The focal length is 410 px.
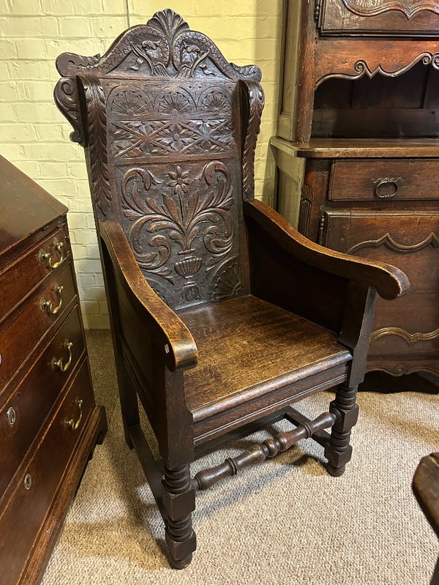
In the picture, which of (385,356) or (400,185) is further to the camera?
(385,356)

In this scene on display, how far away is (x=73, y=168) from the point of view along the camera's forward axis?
74.6 inches

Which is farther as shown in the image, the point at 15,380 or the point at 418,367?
the point at 418,367

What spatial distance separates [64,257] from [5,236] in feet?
1.05

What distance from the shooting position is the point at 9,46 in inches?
66.2

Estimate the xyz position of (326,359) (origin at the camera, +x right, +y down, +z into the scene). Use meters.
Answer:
(0.30, 0.18, 1.13)

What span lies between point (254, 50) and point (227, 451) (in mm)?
1640

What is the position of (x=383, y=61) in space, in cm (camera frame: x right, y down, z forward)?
(57, -79, 141)

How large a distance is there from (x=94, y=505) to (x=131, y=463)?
189 mm

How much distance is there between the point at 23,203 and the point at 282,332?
0.80m

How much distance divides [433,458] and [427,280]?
1.13 metres

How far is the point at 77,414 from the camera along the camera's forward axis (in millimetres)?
1314

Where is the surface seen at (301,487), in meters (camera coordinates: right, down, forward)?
(0.27, 0.64, 1.34)

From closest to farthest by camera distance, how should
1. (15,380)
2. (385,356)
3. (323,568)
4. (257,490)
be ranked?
1. (15,380)
2. (323,568)
3. (257,490)
4. (385,356)

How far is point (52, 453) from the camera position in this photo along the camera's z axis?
1.11 meters

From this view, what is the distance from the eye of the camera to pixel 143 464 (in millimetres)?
1311

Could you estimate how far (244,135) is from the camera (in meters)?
1.38

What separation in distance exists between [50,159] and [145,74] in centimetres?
87

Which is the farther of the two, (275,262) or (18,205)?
(275,262)

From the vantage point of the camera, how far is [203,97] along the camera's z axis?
4.25ft

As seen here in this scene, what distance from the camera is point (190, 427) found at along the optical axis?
37.1 inches

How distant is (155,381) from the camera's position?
949mm

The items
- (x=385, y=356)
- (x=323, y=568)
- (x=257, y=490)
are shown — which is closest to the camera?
(x=323, y=568)
